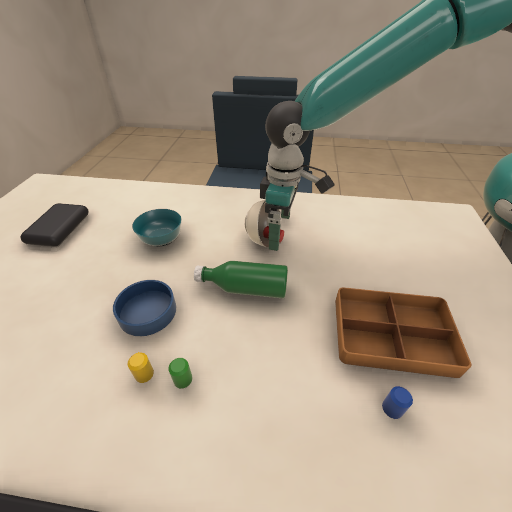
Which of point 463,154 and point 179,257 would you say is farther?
point 463,154

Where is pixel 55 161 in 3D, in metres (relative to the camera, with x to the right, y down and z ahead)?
(-1.563, -0.736, 2.378)

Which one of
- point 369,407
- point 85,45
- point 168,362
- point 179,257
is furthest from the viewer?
point 85,45

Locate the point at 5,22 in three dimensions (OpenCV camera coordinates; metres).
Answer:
(-1.546, -1.441, 1.884)

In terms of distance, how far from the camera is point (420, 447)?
0.387 m

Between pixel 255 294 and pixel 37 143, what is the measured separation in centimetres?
244.5

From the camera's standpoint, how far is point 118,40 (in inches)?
105.33

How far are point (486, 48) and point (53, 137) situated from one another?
11.198 ft

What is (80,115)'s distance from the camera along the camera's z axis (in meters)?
2.602

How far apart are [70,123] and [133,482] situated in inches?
113.25

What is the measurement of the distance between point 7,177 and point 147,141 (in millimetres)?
1238

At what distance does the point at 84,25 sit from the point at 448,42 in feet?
10.347

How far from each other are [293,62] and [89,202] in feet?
8.120

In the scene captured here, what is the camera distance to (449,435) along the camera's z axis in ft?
1.303

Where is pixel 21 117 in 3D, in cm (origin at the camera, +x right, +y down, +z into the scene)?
(-157.7, -93.2, 205.2)

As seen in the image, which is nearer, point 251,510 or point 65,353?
point 251,510

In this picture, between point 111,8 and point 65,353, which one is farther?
point 111,8

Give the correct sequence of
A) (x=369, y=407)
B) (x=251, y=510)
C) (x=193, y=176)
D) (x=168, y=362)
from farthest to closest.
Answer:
1. (x=193, y=176)
2. (x=168, y=362)
3. (x=369, y=407)
4. (x=251, y=510)

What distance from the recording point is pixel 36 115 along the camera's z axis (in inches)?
85.34

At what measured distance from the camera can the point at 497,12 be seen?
42.9 centimetres

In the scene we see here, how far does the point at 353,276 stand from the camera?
60.5cm

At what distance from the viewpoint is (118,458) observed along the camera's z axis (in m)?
0.378

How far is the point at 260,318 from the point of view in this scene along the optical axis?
0.532m
